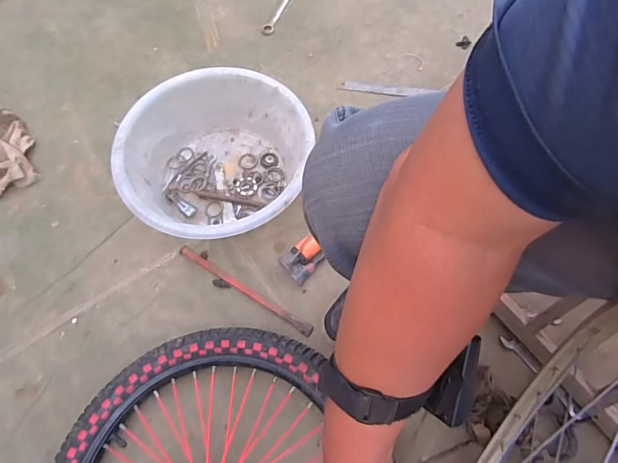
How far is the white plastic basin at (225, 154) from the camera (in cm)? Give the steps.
Edges: (111, 150), (311, 150)
Real span: about 36.9 cm
Apparent span = 311 - 111 = 200 px
Focal length: about 440 px
Distance from the camera = focal length * real span / apparent span = 440 * 36.9 / 200 = 81.2 cm
